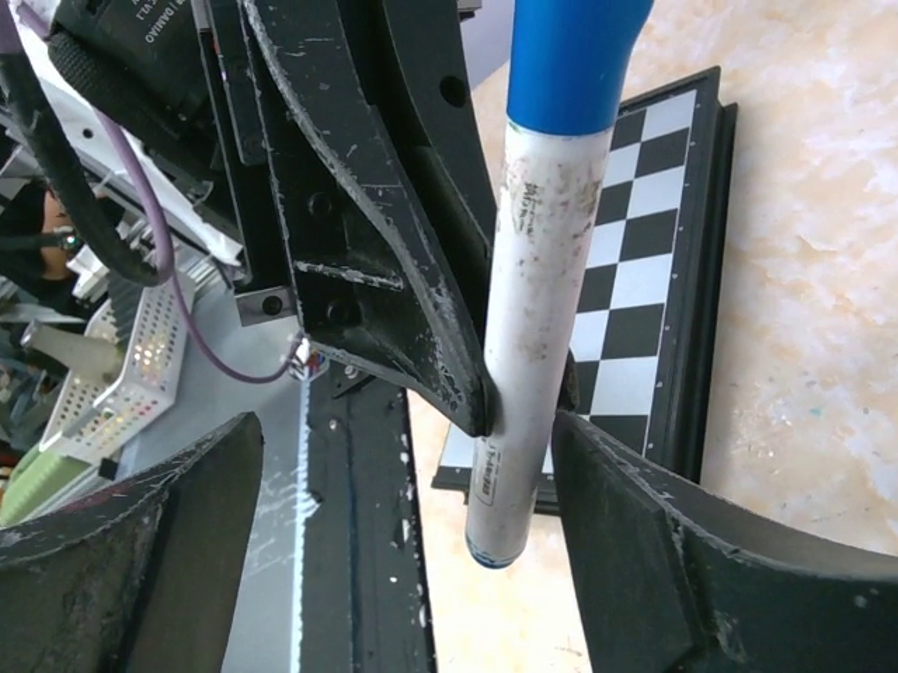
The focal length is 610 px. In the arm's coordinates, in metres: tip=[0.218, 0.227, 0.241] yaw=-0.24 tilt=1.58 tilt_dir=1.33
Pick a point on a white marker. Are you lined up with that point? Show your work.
White marker: at (574, 35)
Spot straight below the gripper: (713, 633)
Error right in the image ~ 0.076 m, after correcting for the viewing angle (in raw pixels, the point is left of the landing spot)
Error up in the image ~ -0.007 m, after correcting for the viewing angle (in raw pixels, the point is above the landing spot)
Image right, in the arm's axes = (cos(yaw), sin(yaw)) = (cos(-0.24), sin(-0.24)) = (0.971, -0.238)
Image up, in the arm's axes = (-sin(yaw), cos(yaw)) = (0.238, 0.971)
Move = error right * image right + error up * image up = 0.076 * (0.971, -0.238) + (-0.007) * (0.238, 0.971) = (0.072, -0.025) m
New position = tip + move = (0.218, 0.227) + (0.072, -0.025) = (0.290, 0.202) m
Distance to move = sqrt(0.072**2 + (-0.025)**2) = 0.076 m
Lined up (within 0.02 m)? 0.076 >= 0.02, so no
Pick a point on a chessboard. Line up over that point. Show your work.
Chessboard: at (644, 325)
Spot straight below the gripper: (713, 633)
Error right in the image ~ 0.021 m, after correcting for the viewing angle (in raw pixels, the point is left of the landing spot)
Error up in the image ~ 0.157 m
Image right, in the arm's axes = (cos(yaw), sin(yaw)) = (cos(-0.24), sin(-0.24)) = (0.971, -0.238)
Image up, in the arm's axes = (-sin(yaw), cos(yaw)) = (0.238, 0.971)
Move = error right * image right + error up * image up = 0.021 * (0.971, -0.238) + 0.157 * (0.238, 0.971) = (0.058, 0.147) m
New position = tip + move = (0.218, 0.227) + (0.058, 0.147) = (0.276, 0.374) m
Distance to move = sqrt(0.058**2 + 0.147**2) = 0.158 m
Lined up already (within 0.02 m)? 0.158 >= 0.02, so no
